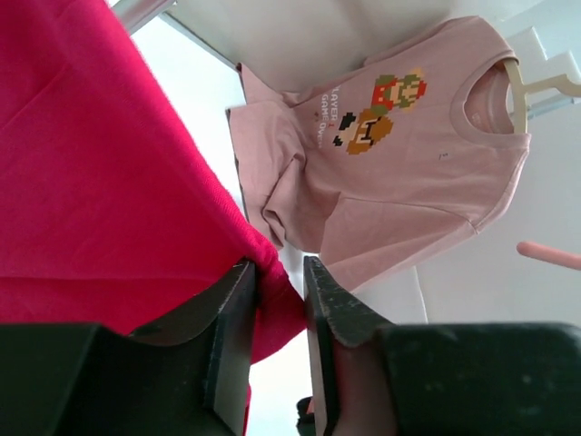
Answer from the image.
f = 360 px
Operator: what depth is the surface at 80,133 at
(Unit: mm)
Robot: 159 mm
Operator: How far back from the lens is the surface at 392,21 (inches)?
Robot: 24.5 in
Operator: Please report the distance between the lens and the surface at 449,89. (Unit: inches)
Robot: 22.8 in
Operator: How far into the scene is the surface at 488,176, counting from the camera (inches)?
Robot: 18.8 in
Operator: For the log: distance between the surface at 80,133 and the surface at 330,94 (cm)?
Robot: 61.7 cm
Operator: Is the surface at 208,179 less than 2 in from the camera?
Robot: nope
